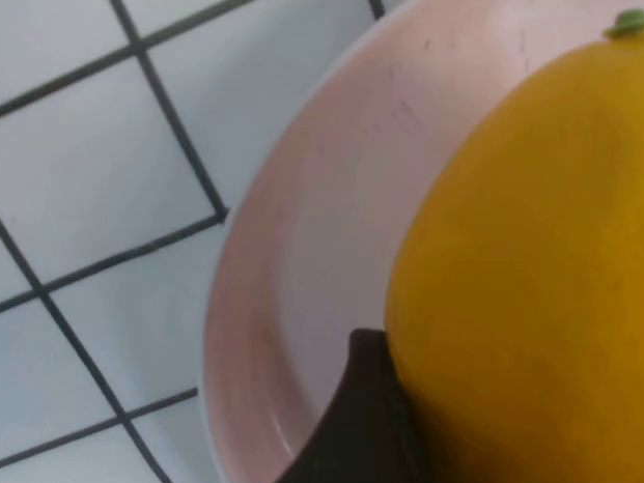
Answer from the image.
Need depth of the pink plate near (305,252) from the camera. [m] 0.144m
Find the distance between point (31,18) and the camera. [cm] 13.5cm
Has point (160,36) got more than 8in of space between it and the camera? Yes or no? no
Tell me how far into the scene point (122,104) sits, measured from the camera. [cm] 14.1cm
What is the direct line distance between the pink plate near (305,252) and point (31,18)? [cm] 7.7cm
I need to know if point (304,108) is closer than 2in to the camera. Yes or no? no
